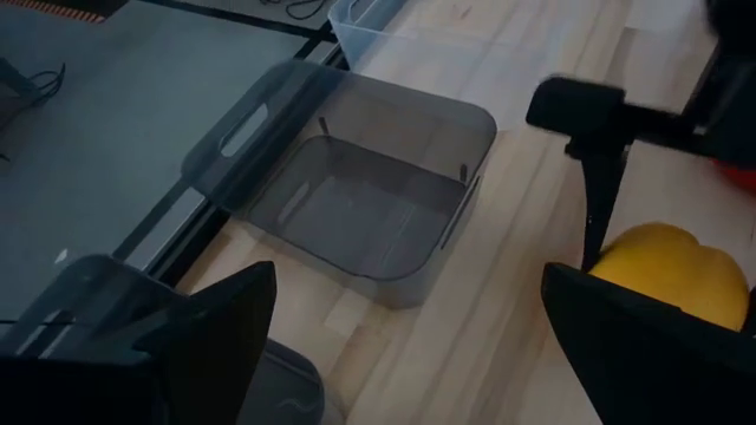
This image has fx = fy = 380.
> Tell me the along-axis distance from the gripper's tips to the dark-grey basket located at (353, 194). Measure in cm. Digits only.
22.6
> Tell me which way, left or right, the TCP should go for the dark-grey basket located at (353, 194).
left
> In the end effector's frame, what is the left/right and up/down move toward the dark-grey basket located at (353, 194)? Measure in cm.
3.5 to the left, 4.1 down
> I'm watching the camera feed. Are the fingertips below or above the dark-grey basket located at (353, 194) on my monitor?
below
